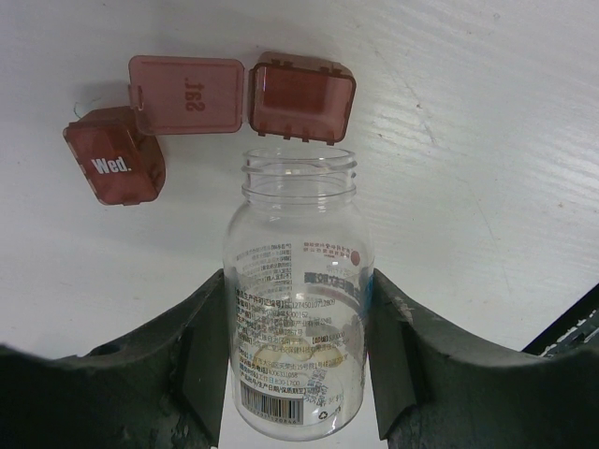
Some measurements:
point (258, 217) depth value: 10.5 cm
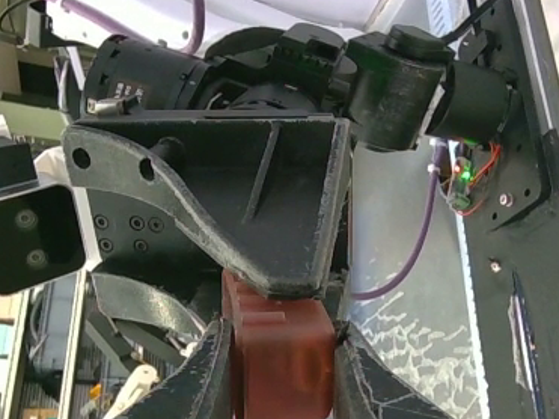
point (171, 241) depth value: 22.5 cm
